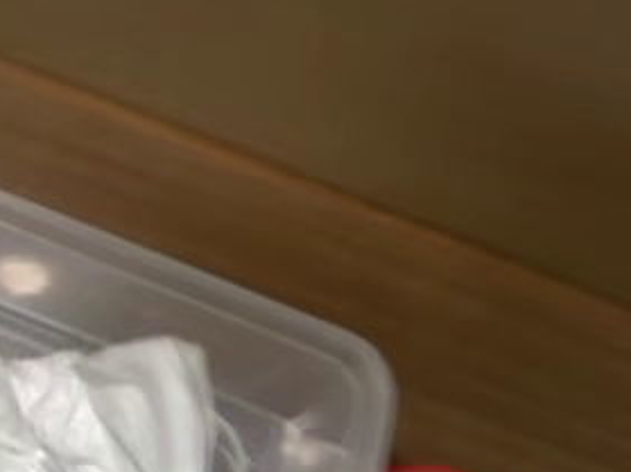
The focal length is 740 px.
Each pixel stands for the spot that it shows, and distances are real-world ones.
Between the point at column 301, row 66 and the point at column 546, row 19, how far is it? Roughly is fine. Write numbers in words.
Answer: Ten centimetres
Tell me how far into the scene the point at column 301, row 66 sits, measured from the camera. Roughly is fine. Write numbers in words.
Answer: Thirty-four centimetres
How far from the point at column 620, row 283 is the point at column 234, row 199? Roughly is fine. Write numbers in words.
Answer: Twenty-one centimetres
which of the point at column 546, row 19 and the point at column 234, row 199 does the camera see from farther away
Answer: The point at column 234, row 199
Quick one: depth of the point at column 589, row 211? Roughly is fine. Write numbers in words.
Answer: Thirty-eight centimetres
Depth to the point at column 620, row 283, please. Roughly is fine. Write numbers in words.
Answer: Forty-three centimetres
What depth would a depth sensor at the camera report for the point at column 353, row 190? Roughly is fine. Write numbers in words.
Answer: Forty-one centimetres
